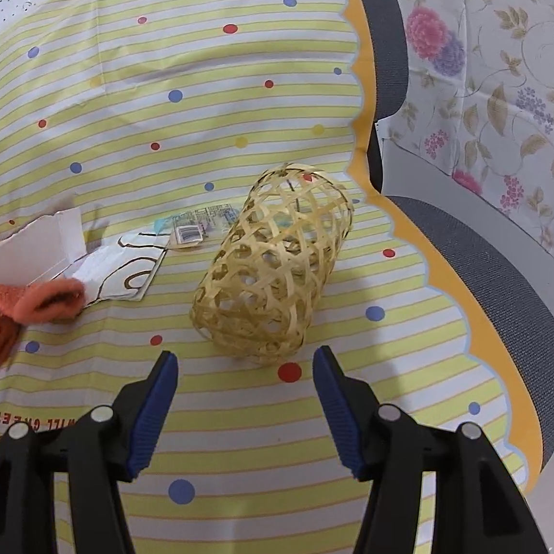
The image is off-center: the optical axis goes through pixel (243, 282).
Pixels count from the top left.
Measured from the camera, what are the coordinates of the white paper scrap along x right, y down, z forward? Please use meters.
(-0.114, -0.011, 0.274)

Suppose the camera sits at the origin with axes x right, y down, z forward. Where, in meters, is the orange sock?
(-0.176, 0.018, 0.189)

